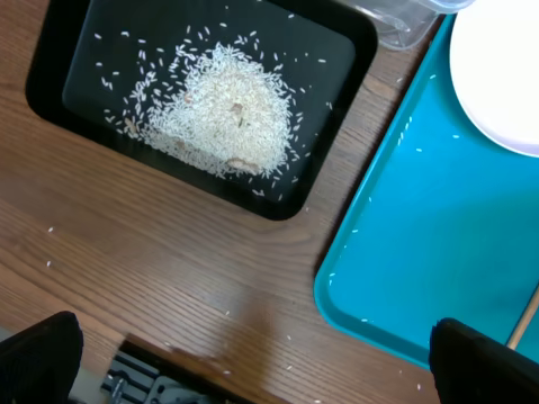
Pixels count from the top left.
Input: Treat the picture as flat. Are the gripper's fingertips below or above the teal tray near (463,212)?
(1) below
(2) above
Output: 1
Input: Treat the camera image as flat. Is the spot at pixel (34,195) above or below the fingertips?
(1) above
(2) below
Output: 1
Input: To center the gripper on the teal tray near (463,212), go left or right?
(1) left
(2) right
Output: 2
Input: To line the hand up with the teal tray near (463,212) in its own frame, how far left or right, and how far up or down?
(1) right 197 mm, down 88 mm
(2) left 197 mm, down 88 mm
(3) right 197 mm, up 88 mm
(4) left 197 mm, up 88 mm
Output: 1
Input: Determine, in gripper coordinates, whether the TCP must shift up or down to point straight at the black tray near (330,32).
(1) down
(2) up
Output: 2
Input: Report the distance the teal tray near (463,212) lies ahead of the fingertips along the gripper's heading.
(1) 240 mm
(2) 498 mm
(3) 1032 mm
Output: 1
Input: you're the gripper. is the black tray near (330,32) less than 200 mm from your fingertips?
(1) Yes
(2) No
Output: 2
